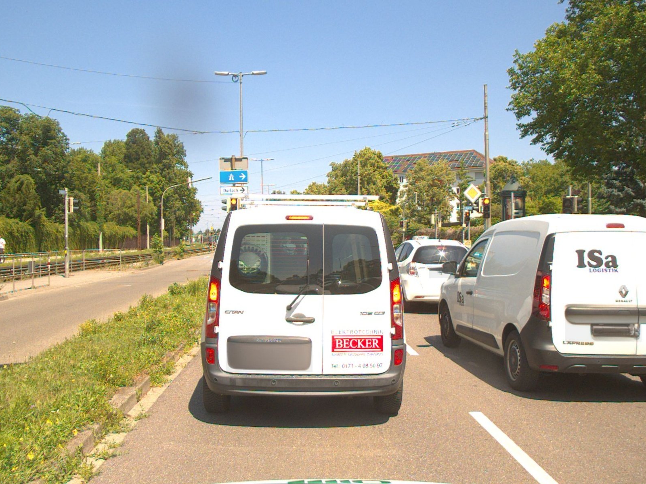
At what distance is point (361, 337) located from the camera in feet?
17.4

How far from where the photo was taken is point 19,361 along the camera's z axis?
812cm

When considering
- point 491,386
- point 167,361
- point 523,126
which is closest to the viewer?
point 491,386

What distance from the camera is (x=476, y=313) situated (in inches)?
326

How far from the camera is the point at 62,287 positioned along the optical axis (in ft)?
71.3

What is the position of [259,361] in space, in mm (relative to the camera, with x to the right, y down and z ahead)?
(-535, 953, 5435)

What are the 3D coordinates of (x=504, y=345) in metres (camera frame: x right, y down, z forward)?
(2.01, 1.09, 7.30)

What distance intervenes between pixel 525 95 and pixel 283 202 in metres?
38.7

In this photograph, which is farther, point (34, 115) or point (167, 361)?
point (34, 115)

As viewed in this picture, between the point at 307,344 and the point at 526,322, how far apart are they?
2.61m

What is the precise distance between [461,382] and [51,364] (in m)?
4.40

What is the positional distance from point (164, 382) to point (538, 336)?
150 inches

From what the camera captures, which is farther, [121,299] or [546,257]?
[121,299]

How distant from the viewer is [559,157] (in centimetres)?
4657

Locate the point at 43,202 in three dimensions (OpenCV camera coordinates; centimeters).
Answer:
(-2977, -405, 6871)

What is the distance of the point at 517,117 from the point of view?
4238 cm

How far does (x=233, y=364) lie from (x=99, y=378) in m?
1.47

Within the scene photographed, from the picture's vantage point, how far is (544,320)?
6.42 metres

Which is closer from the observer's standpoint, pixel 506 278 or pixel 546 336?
pixel 546 336

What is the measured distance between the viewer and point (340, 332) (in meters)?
5.21

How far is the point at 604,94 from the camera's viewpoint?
42.4 meters

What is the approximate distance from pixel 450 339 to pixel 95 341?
16.3ft

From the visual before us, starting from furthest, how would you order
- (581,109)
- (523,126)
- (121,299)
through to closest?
1. (523,126)
2. (581,109)
3. (121,299)
